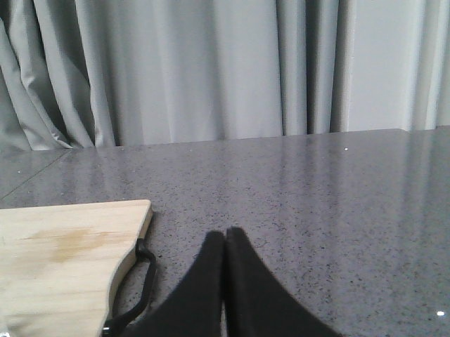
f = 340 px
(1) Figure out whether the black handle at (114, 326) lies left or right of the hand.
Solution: Going by the photo, left.
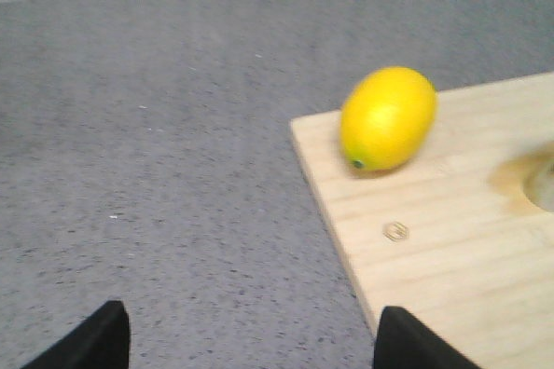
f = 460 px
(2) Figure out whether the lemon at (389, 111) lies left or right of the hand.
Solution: Going by the photo, right.
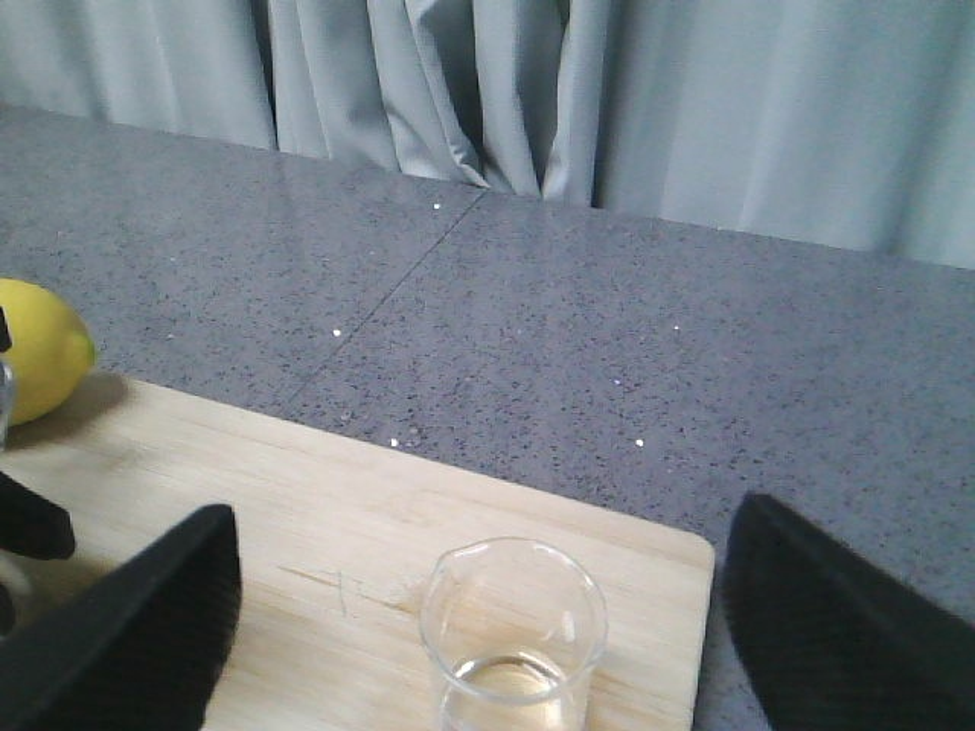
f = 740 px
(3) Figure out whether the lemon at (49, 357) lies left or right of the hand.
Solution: Going by the photo, left.
